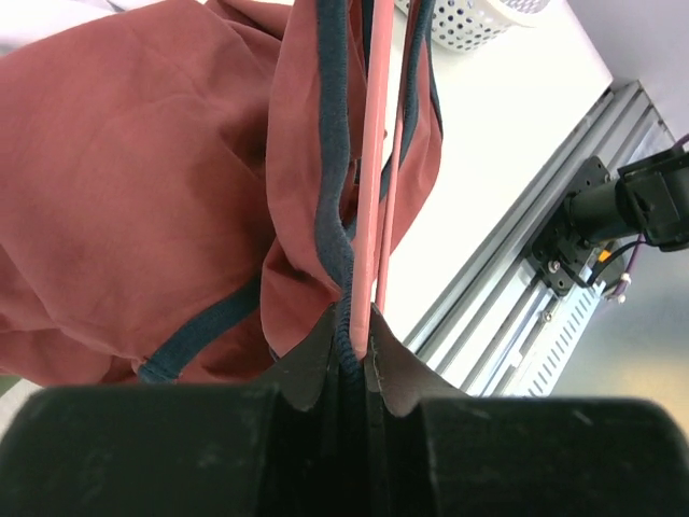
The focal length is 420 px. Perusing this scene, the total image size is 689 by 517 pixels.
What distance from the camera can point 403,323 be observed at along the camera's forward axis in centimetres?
35.6

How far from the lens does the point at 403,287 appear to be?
1.189 feet

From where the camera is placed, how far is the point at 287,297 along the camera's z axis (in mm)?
201

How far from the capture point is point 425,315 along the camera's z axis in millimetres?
369

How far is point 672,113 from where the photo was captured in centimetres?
62.8

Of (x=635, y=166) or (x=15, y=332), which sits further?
(x=635, y=166)

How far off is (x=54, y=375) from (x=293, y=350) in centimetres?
18.1

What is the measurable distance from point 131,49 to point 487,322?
0.35 meters

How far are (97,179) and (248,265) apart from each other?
0.267 feet

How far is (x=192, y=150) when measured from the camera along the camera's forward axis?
195 mm

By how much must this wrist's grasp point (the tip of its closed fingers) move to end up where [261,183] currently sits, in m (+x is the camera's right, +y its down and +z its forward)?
(-0.047, -0.058, 0.067)

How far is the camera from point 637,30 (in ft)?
1.92

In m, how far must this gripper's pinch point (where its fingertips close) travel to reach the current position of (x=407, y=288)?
0.22

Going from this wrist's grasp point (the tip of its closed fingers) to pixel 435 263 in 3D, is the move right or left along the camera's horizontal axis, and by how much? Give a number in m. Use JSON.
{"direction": "right", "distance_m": 0.077}

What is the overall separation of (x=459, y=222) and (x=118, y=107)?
0.996ft

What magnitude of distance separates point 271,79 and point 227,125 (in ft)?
0.25

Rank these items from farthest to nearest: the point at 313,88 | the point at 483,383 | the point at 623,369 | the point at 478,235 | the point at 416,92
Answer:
1. the point at 623,369
2. the point at 478,235
3. the point at 483,383
4. the point at 416,92
5. the point at 313,88

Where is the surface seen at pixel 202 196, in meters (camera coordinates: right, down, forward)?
(-0.070, -0.030, 0.199)

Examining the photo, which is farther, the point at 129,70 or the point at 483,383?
the point at 483,383

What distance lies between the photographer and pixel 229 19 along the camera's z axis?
269mm

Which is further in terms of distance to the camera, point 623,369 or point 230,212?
point 623,369

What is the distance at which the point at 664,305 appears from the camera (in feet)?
1.81

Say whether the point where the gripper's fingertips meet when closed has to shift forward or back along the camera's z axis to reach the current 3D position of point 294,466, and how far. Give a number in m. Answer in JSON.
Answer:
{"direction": "back", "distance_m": 0.104}

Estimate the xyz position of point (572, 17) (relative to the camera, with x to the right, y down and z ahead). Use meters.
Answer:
(0.315, -0.342, 0.590)

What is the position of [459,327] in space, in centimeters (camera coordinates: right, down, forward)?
(9.9, 6.2, 38.3)

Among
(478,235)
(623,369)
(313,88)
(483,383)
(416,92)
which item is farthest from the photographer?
(623,369)

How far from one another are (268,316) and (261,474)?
0.577 ft
